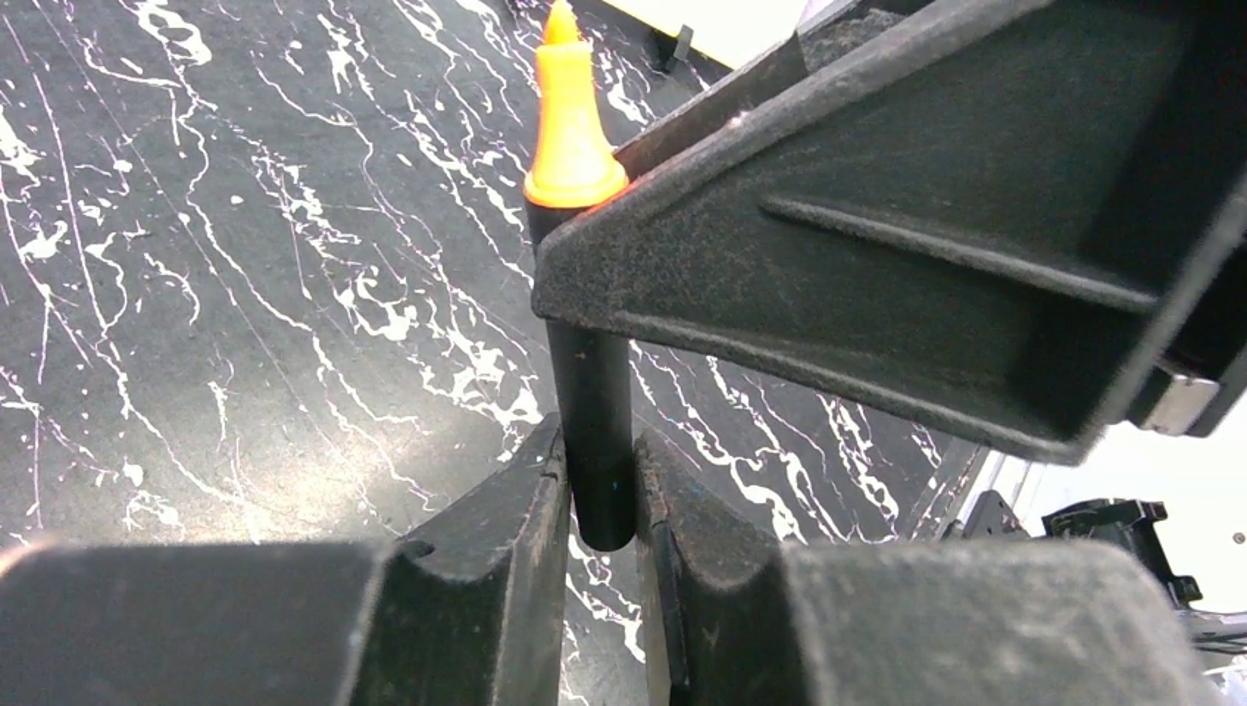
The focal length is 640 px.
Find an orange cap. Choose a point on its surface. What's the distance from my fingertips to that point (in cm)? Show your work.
Where the fingertips would meet: pixel (601, 435), depth: about 14.9 cm
Orange cap: pixel (578, 175), depth: about 9.5 cm
Ahead = object depth - fingertip depth = 9.5 - 14.9 = -5.4 cm
Right of the fingertips: about -0.3 cm
Down from the fingertips: about -4.5 cm
Distance = sqrt(ahead^2 + right^2 + down^2) = sqrt((-5.4)^2 + (-0.3)^2 + (-4.5)^2) = 7.0 cm
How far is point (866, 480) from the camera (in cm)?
49.9
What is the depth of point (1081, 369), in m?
0.083
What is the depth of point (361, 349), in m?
0.329
